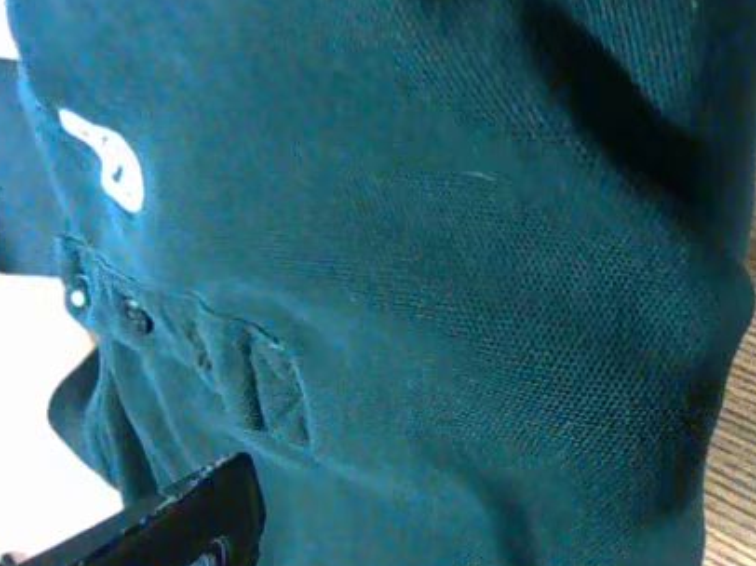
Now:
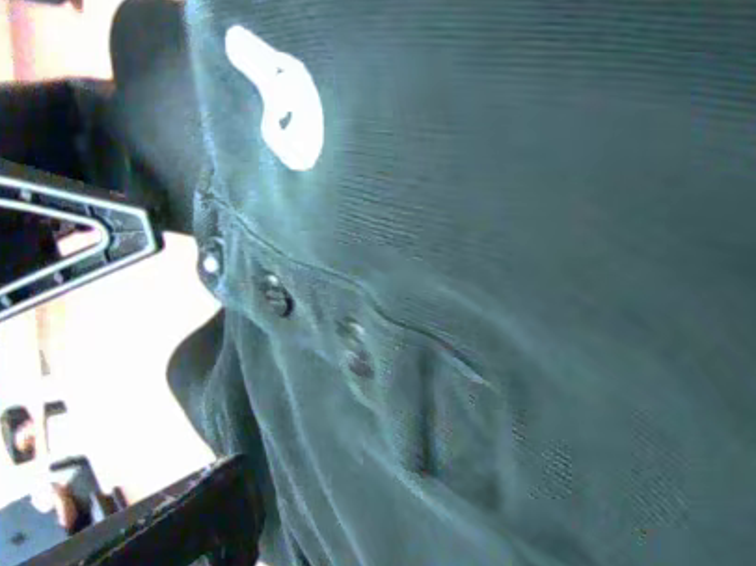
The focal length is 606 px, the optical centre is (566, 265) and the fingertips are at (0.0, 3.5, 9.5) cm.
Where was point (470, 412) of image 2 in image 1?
[278, 374]
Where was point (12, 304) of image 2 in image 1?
out of view
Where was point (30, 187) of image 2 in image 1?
out of view
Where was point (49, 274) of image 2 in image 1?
out of view
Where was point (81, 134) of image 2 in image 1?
out of view
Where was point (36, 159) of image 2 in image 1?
out of view
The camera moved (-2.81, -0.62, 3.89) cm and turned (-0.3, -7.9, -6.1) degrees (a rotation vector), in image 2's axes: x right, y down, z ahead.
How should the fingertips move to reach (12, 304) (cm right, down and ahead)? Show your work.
Same point in image 1: out of view, so can't triangulate
Depth ≈ 18.2 cm
Right of the camera ≈ -16.9 cm
Down from the camera ≈ 1.2 cm
From the fingertips = (right, down, depth) - fingertips = (-16.9, 1.2, 18.2) - (0.0, 3.5, 9.5) = (-16.9, -2.3, 8.7) cm
Between the fingers? no
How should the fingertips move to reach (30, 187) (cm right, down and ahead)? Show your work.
Same point in image 1: out of view, so can't triangulate
Depth ≈ 17.3 cm
Right of the camera ≈ -15.5 cm
Down from the camera ≈ -2.3 cm
From the fingertips = (right, down, depth) - fingertips = (-15.5, -2.3, 17.3) - (0.0, 3.5, 9.5) = (-15.5, -5.8, 7.8) cm
Between the fingers? no
